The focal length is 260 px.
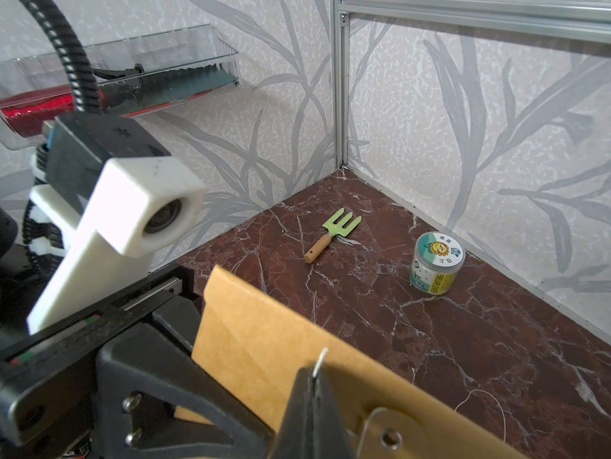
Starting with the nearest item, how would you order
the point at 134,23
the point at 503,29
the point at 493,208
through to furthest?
1. the point at 503,29
2. the point at 134,23
3. the point at 493,208

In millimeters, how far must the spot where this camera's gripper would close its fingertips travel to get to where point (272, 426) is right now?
41

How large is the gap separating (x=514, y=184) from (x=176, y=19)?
0.677 meters

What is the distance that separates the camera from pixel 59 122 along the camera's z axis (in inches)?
3.52

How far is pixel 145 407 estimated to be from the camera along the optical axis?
122 mm

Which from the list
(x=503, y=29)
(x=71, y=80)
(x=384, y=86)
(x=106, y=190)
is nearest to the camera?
(x=106, y=190)

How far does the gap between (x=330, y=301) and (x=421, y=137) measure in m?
0.403

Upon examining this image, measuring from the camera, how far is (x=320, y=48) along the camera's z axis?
64.0 centimetres

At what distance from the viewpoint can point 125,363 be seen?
0.350ft

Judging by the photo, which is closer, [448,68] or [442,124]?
[448,68]

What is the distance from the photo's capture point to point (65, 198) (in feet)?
0.322

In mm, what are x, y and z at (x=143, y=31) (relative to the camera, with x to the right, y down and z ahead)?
(-280, -319, 451)

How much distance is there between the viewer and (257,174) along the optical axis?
72.9 cm

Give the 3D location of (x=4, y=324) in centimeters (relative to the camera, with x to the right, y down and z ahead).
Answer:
(-15.0, 4.4, 13.1)

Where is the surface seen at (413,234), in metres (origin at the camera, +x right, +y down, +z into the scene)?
(0.258, 0.012, 0.611)

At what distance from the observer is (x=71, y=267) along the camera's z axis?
3.91 inches

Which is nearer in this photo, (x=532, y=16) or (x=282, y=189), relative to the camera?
(x=532, y=16)

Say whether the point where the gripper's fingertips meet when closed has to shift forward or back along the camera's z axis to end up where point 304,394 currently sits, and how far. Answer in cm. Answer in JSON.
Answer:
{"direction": "back", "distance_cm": 1.7}

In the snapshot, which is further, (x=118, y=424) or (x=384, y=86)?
(x=384, y=86)

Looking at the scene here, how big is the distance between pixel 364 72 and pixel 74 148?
26.97 inches

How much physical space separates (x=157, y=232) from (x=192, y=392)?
0.214 feet

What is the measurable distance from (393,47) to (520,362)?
0.603 metres

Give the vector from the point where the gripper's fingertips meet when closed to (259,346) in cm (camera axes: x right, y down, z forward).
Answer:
(-2.0, -0.8, 0.7)

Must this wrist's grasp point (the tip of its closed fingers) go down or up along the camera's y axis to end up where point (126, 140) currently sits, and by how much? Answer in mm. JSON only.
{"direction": "up", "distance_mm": 82}

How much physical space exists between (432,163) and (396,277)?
265mm

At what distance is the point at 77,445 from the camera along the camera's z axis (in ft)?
0.412

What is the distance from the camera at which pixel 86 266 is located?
0.340 ft
